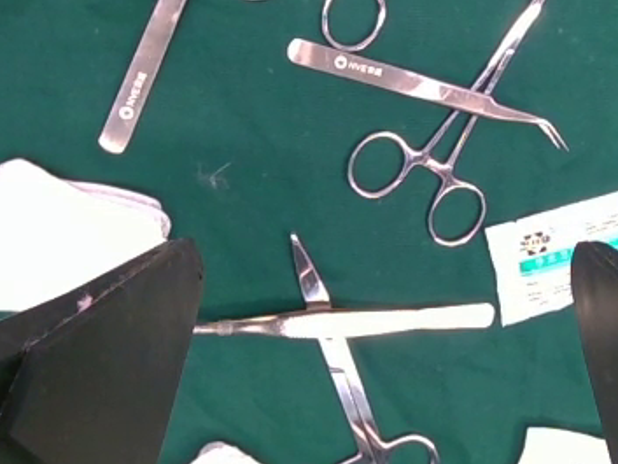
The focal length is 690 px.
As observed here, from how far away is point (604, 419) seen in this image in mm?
125

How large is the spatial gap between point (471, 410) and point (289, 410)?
8.3 centimetres

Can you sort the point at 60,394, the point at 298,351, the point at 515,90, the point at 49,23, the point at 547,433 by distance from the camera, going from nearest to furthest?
1. the point at 60,394
2. the point at 49,23
3. the point at 515,90
4. the point at 298,351
5. the point at 547,433

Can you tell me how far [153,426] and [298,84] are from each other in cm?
16.8

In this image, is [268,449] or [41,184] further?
[268,449]

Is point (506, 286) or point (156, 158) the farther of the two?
point (506, 286)

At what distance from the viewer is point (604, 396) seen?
12.4 centimetres

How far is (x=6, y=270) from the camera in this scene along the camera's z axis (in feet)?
0.888

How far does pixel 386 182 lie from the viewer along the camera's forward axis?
0.284 m

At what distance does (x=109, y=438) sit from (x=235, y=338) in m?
0.181

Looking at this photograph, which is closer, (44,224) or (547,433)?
(44,224)

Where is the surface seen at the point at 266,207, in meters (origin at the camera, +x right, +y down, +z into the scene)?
(-0.016, -0.010, 0.282)

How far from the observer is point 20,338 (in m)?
0.099

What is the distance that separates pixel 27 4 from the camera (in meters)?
0.255

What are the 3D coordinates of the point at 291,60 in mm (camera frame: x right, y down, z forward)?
(-7, -67, 267)

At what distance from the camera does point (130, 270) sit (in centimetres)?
12.9

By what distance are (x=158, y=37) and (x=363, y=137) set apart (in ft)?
0.285

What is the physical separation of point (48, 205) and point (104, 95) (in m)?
0.046

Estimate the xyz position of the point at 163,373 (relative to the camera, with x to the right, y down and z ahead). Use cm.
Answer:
(-2.7, 2.7, 13.7)

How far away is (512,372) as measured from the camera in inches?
12.27

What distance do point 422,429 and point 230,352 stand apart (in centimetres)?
9.5

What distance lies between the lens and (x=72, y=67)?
26.2 cm

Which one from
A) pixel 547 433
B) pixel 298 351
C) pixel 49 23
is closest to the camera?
pixel 49 23
